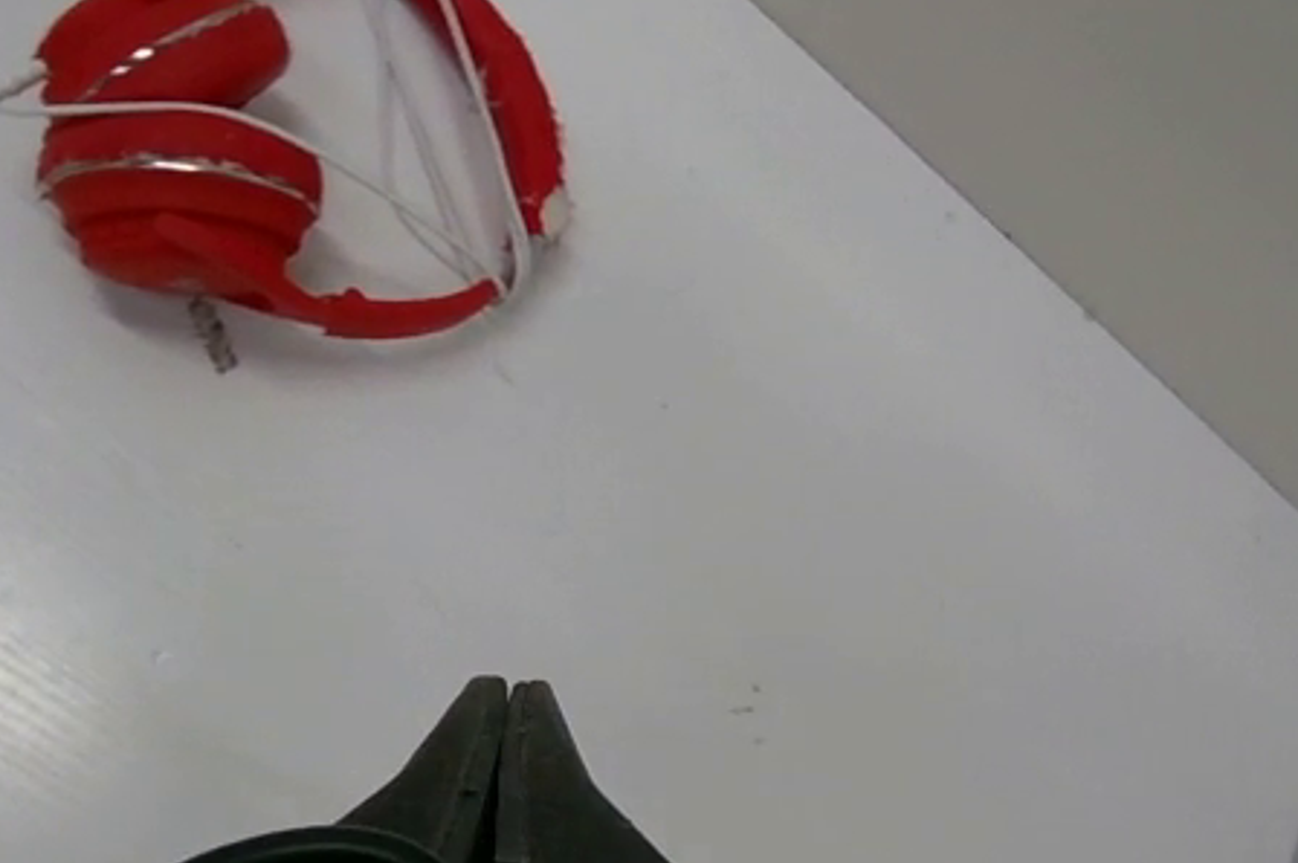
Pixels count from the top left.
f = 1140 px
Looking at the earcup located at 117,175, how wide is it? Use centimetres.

Close to 6.1 centimetres.

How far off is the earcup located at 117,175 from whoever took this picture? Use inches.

14.1 inches, roughly.

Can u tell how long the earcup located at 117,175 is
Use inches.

About 3.5 inches, I think.

